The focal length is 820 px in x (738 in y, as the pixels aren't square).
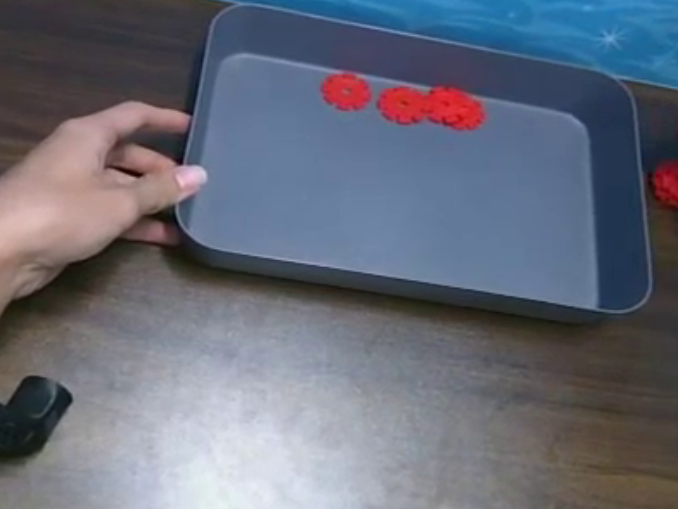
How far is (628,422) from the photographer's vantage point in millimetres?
476

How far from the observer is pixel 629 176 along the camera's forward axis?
54.9 centimetres

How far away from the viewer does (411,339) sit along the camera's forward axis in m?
0.463

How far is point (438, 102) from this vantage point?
1.767 ft

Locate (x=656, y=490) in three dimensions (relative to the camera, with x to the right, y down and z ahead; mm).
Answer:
(172, 143, 459)

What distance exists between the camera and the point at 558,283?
50.1 cm

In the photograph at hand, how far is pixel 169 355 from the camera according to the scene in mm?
423

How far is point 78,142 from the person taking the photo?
38.1 cm

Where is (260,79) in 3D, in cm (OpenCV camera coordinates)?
(-5.0, -12.2, 51.4)

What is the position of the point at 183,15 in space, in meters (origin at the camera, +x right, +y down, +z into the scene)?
(-0.101, -0.171, 0.525)

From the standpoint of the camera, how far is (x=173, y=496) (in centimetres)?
39.3

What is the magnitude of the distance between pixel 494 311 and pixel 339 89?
182mm

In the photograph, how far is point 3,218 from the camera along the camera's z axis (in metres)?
0.335
